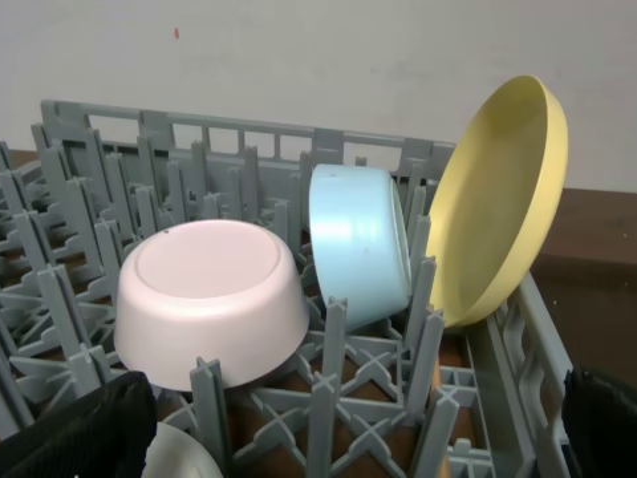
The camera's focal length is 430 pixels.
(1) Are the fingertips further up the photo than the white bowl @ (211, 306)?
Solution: no
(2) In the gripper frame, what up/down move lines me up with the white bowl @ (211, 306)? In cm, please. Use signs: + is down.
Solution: 5.6
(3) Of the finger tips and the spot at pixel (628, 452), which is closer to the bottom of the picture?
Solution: the spot at pixel (628, 452)
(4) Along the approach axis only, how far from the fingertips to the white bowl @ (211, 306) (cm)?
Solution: 11.4
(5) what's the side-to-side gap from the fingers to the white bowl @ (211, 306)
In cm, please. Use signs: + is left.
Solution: 7.2
